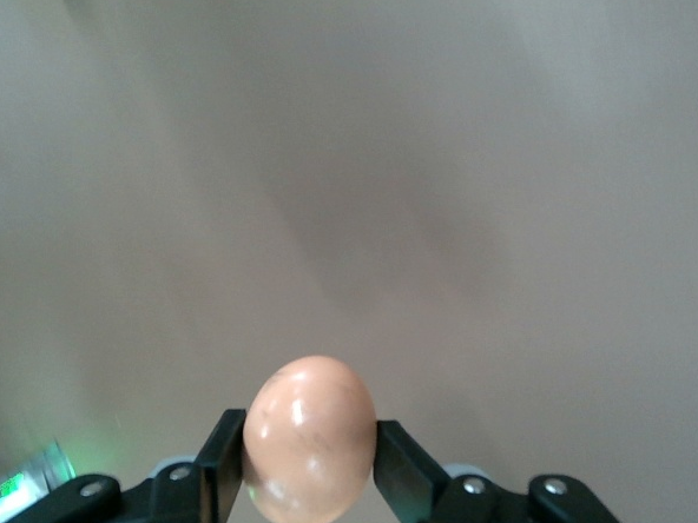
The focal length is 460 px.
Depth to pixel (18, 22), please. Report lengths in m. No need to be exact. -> 0.47 meters
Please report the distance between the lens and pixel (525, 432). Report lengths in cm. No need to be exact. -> 24 centimeters
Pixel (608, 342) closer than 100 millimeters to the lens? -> no
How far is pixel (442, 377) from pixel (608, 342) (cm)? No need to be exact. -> 9 centimeters
